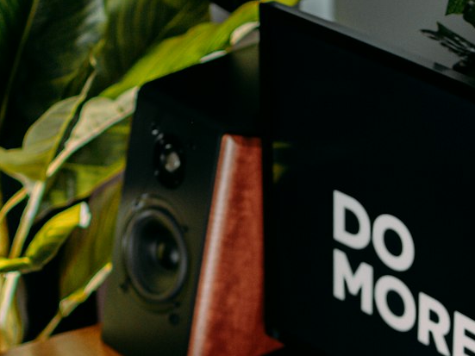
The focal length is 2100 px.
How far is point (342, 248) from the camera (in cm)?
177.5
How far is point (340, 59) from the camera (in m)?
1.693
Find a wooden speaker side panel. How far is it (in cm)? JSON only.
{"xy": [230, 269], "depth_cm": 185.3}
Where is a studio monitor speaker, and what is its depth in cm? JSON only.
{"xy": [193, 227], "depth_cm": 183.8}
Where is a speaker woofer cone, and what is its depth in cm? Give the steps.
Pixel: (155, 253)
Endpoints: (149, 207), (162, 302)
Size in the image = sqrt((162 - 149)^2 + (302 - 207)^2) = 96 px
Actual size ≈ 8.6 cm
Depth = focal length * actual size / size in the image = 2100 * 8.6 / 96 = 188.1 cm
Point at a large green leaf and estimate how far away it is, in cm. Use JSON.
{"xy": [43, 2], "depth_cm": 217.2}
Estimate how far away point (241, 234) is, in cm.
184.6
